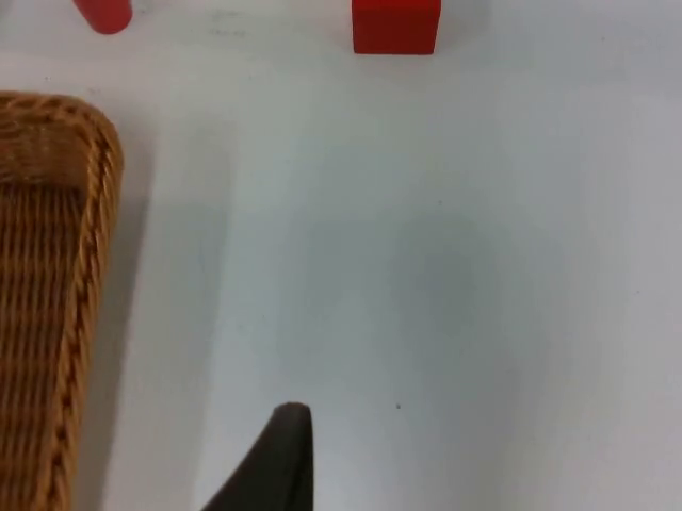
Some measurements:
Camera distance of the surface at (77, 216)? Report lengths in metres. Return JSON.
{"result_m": 0.376}
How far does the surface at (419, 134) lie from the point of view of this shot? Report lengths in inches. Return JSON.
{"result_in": 15.4}
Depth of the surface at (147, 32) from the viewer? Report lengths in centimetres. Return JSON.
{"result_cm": 41.8}
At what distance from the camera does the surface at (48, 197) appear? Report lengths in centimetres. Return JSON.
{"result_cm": 37.8}
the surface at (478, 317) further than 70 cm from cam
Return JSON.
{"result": false}
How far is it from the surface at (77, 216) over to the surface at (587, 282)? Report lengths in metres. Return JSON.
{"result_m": 0.292}
